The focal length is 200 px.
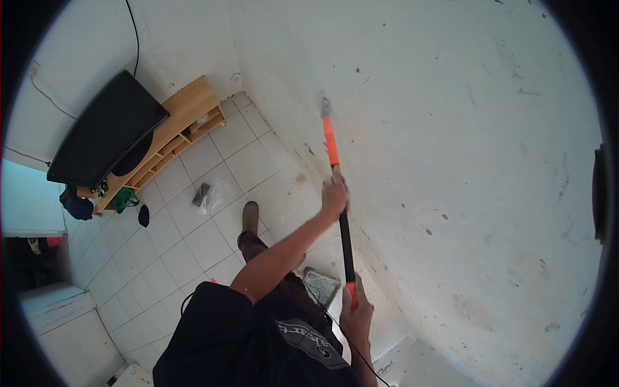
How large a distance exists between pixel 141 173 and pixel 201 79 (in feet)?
2.535

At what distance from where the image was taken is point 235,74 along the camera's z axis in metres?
1.225

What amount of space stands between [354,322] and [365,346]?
0.069 m

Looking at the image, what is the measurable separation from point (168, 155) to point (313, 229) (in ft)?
4.171

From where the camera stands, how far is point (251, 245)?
2.963 feet

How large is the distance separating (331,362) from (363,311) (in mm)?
132

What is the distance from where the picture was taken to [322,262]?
136.7 cm

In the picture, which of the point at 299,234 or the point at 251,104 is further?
the point at 251,104

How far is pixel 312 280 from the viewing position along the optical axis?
1324 millimetres

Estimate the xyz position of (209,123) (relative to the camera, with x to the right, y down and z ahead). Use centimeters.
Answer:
(-65.2, -48.2, 118.0)

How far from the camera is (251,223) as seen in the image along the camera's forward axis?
127.2 cm

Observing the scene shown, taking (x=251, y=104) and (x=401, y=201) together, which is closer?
(x=401, y=201)

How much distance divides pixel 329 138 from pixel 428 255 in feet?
1.634

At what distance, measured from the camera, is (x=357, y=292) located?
1.247 ft

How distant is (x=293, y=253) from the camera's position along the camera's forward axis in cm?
42.1

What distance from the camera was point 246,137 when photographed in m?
1.402

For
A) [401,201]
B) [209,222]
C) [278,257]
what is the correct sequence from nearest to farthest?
[278,257] → [401,201] → [209,222]

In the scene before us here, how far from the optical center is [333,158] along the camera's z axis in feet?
1.727

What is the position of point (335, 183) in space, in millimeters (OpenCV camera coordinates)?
(70, -25, 467)

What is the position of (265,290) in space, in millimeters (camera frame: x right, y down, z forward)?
(-88, 210, 394)

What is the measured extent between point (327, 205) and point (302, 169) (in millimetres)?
1000

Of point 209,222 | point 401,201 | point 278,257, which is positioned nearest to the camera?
point 278,257
